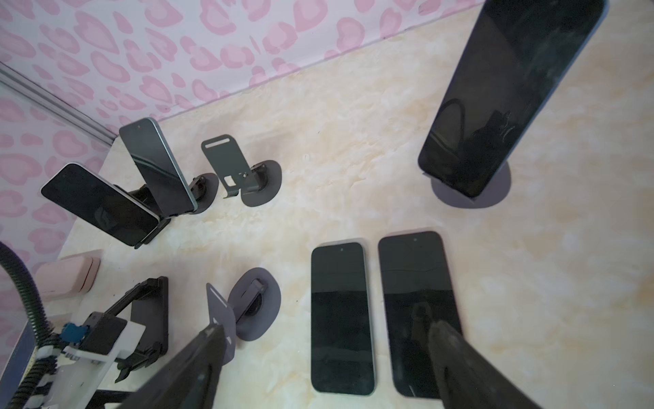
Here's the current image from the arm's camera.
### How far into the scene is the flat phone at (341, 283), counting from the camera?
Roughly 0.272m.

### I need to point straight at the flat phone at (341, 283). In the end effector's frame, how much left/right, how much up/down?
Right by 0.022m; down by 0.112m.

